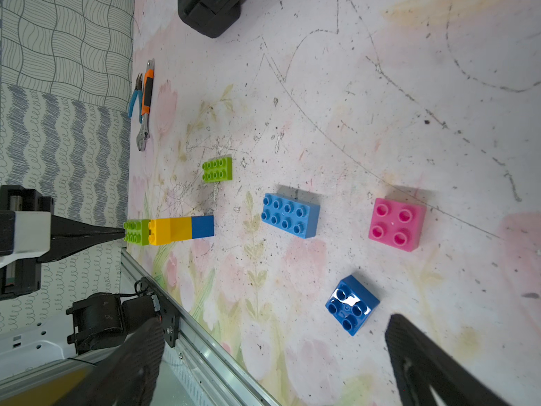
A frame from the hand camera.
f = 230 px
Input: Suppose a light puff of air blows the light blue oblong brick at 289,215 slightly toward the camera's right. Do the light blue oblong brick at 289,215 and the pink square at 396,224 end up further apart or closer together?
Output: closer together
Input: In a 1x2 grid whose cells are indexed by increasing x, which cell contains the pink square at 396,224, column 1 or column 0?
Output: column 1
Input: Seen from the camera, would moving leftward make the gripper's sideways miss of the dark blue square at 351,303 worse?
Output: yes
